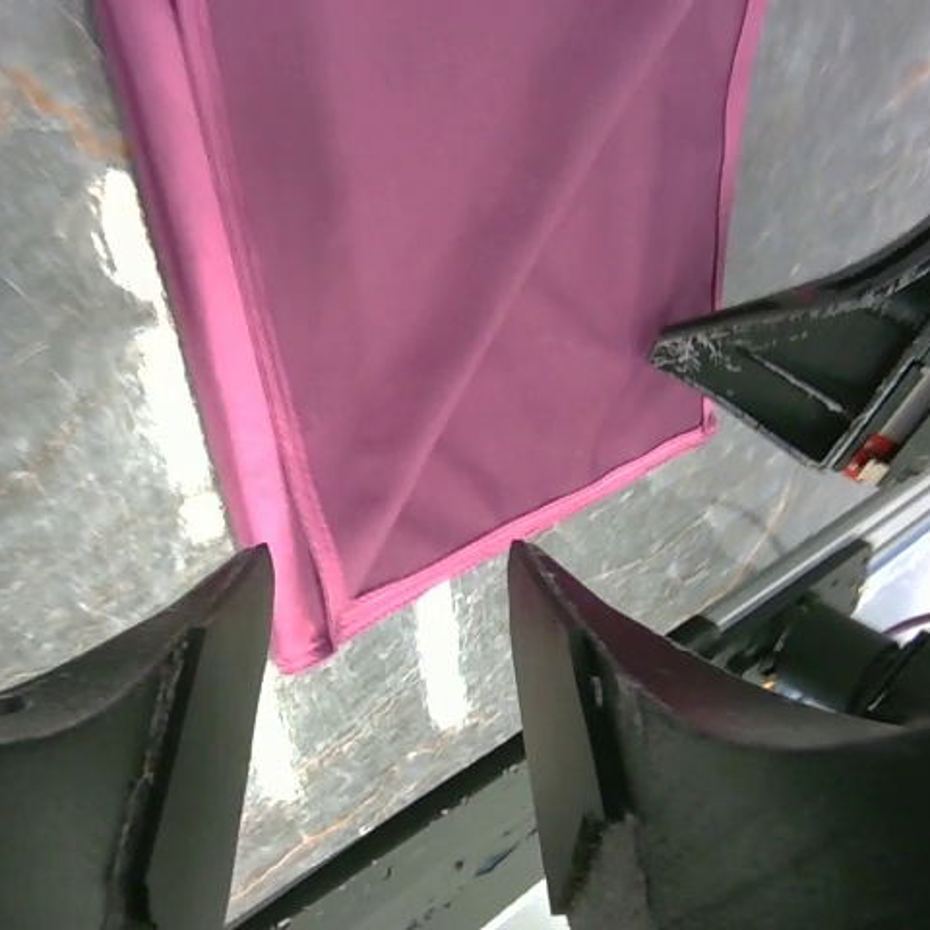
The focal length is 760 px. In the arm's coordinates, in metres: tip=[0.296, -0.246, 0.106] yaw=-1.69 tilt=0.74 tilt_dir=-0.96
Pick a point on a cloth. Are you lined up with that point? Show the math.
Cloth: pixel (434, 217)
Going straight down, the gripper lands at: (205, 424)
Error right in the image ≈ 0.081 m
Error up in the image ≈ 0.054 m
Image right, in the arm's axes = (cos(yaw), sin(yaw)) = (cos(-1.69), sin(-1.69)) = (-0.119, -0.993)
Image up, in the arm's axes = (-sin(yaw), cos(yaw)) = (0.993, -0.119)
Move = error right · image right + error up · image up = 0.081 · (-0.119, -0.993) + 0.054 · (0.993, -0.119) = (0.044, -0.087) m
Target = tip + move = (0.296, -0.246) + (0.044, -0.087) = (0.340, -0.333) m
Length of the move = √(0.044² + (-0.087)²) = 0.097 m
Lined up (within 0.02 m)? 0.097 ≥ 0.02, so no
